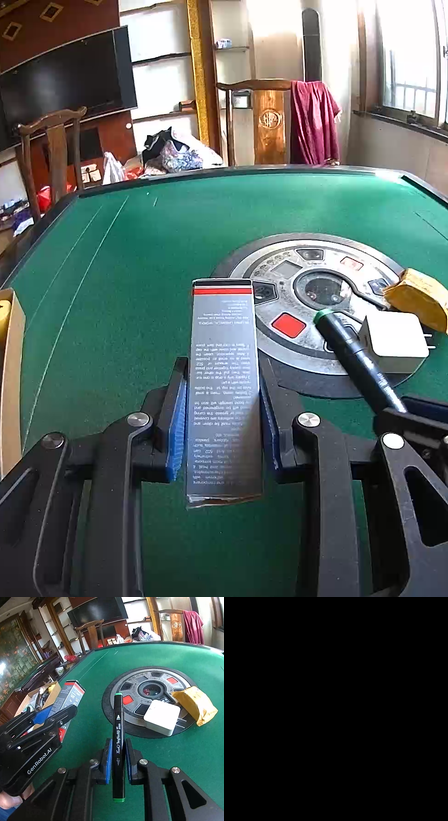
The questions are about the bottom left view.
(1) Hey, which is nearer the camera, the white charger at x=162, y=717 or the point at x=107, y=724?
Solution: Of the two, the white charger at x=162, y=717 and the point at x=107, y=724, the one nearest the camera is the white charger at x=162, y=717.
(2) depth of the yellow packet at x=195, y=702
Give it in cm.
Solution: Seen from the camera, the yellow packet at x=195, y=702 lies at a depth of 13.1 centimetres.
(3) closer one? the point at x=62, y=660 / the point at x=33, y=675
Solution: Between the point at x=62, y=660 and the point at x=33, y=675, the one closer to the camera is the point at x=33, y=675.
(4) Work out how far the point at x=67, y=771 is from the camera's viewpoint. Give it in cm.
Solution: The distance from the camera to the point at x=67, y=771 is 6.4 centimetres.
